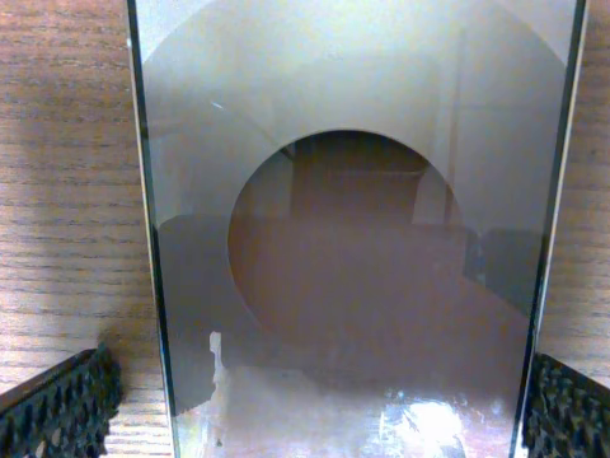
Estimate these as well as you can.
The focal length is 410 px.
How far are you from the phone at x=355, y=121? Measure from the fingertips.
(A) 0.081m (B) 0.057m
(B)
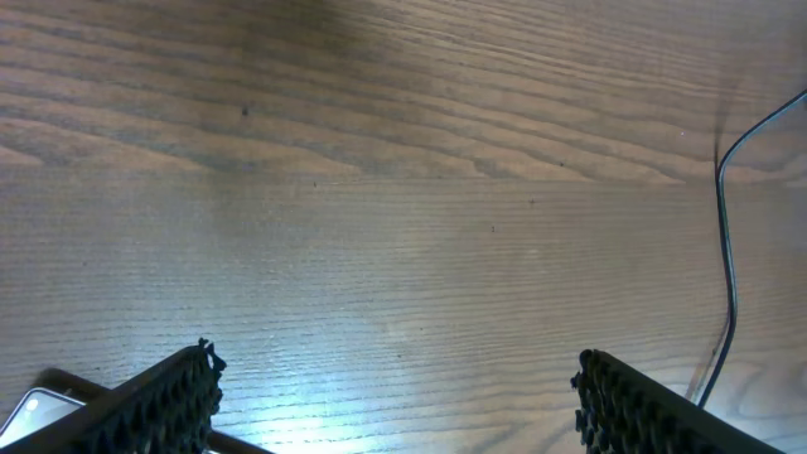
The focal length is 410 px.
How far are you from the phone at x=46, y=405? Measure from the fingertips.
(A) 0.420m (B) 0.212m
(B)
